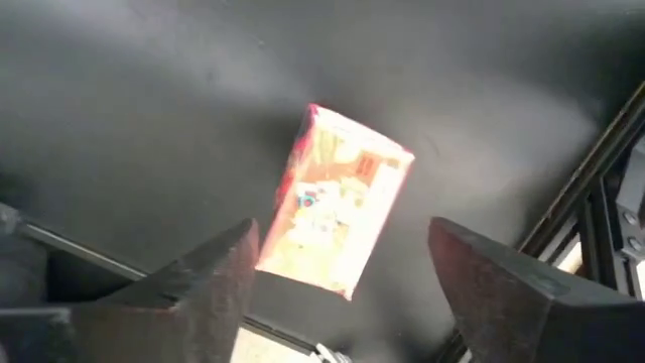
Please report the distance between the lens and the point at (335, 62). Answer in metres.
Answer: Approximately 0.232 metres.
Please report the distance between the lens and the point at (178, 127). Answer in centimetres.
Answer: Approximately 24.8 centimetres.
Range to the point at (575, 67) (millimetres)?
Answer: Approximately 228 millimetres.
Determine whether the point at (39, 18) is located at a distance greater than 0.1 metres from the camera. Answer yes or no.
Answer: Yes.
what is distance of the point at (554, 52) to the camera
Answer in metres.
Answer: Approximately 0.226 metres.
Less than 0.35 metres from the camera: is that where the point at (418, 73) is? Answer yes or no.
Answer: Yes.
